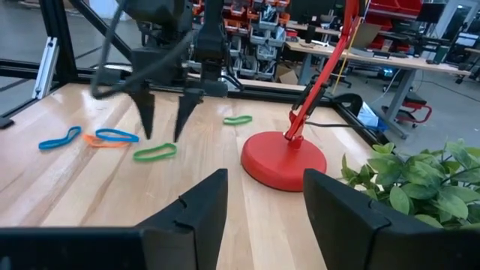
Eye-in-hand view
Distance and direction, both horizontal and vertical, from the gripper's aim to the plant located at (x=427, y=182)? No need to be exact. right: 6 inches, down: 2 inches
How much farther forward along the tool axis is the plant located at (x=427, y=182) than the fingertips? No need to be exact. 3 inches
